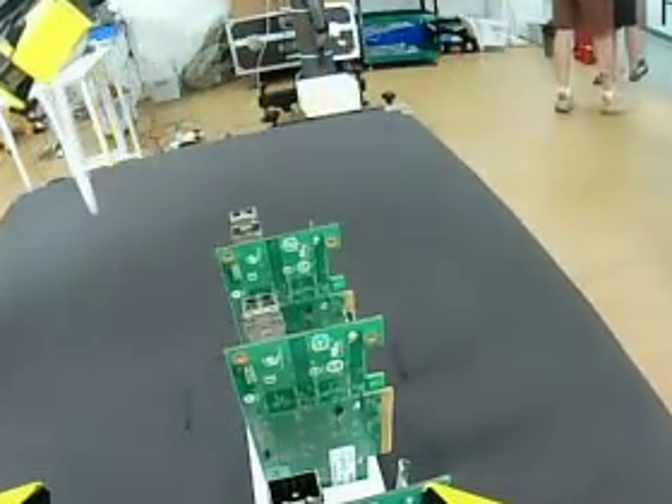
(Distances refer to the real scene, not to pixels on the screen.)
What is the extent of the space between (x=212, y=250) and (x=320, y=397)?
338 millimetres

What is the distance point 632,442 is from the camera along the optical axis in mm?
285

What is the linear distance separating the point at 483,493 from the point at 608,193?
81.49 inches

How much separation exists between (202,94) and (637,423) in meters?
3.787

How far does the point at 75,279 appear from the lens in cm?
51.8

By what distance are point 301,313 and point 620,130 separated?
113.44 inches

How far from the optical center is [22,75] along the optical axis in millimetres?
179

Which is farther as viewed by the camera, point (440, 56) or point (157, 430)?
point (440, 56)

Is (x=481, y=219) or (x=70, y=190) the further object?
(x=70, y=190)

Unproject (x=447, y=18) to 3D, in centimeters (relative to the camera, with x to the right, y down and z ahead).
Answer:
(98.7, -197.3, 389.5)

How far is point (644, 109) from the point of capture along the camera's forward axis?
2820mm

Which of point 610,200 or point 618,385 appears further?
point 610,200

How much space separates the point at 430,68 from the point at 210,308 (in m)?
3.593

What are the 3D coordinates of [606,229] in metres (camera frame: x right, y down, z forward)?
(1.049, -0.116, 1.771)

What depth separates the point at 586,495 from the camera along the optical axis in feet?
0.856

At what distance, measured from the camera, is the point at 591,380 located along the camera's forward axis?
0.334m

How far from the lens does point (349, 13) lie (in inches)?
130.27

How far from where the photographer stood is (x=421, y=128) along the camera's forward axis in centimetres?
74.4

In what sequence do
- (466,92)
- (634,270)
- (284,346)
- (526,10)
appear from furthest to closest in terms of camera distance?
1. (526,10)
2. (466,92)
3. (634,270)
4. (284,346)

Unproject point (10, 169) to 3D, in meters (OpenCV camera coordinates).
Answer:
(-2.409, -0.705, 3.247)

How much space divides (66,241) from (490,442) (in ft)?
1.826

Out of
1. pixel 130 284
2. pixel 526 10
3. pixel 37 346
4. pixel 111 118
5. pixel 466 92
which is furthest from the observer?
pixel 526 10

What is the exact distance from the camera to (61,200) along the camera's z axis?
709 millimetres
